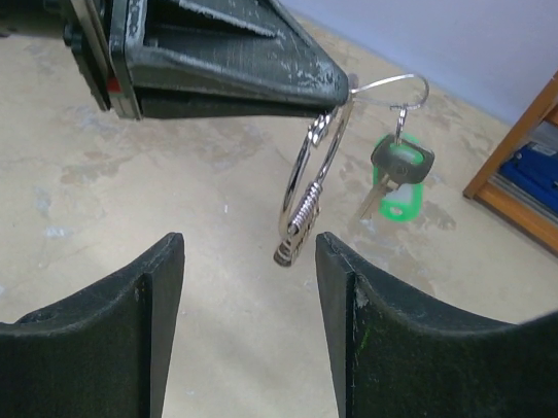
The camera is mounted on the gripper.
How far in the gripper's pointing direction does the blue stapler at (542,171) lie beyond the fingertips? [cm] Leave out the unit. 19
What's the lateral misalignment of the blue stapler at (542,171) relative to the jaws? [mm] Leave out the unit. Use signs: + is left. -294
